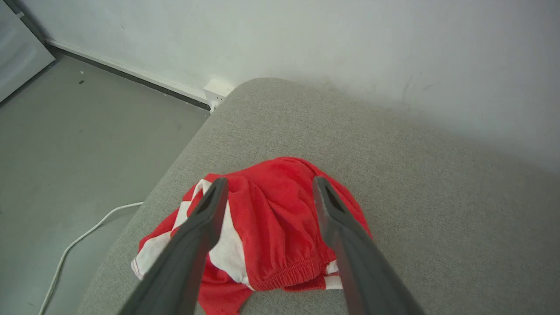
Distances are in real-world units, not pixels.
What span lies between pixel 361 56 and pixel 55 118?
3.811 ft

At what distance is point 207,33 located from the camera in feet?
1.896

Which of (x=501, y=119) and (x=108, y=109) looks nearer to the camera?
(x=501, y=119)

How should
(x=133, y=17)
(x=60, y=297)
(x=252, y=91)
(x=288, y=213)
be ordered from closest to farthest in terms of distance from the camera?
(x=288, y=213)
(x=252, y=91)
(x=60, y=297)
(x=133, y=17)

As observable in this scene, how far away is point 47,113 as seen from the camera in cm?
86.6

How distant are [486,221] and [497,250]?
0.123 feet

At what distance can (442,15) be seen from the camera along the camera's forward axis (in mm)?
306

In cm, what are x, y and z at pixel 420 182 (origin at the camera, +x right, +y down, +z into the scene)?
(20.4, 4.5, 30.7)

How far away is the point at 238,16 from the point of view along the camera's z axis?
48.6cm

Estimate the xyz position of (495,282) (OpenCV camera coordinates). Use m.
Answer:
(0.249, 0.151, 0.231)

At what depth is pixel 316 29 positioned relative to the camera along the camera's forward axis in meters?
0.420

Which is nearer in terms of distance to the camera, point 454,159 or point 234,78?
point 454,159

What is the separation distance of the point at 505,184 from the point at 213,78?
2.467 feet

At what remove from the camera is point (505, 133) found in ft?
1.247

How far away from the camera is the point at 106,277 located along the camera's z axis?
0.842 feet

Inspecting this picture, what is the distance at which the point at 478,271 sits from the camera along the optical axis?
23.8cm

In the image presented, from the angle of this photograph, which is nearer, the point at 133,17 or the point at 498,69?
the point at 498,69

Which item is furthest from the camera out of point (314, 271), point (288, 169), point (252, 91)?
point (252, 91)

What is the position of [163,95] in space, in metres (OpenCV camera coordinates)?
(-0.465, -0.228, 0.871)

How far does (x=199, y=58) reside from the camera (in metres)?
0.676

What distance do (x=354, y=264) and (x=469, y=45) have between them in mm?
416

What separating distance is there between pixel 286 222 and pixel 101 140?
35.13 inches

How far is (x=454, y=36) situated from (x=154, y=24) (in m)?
0.765
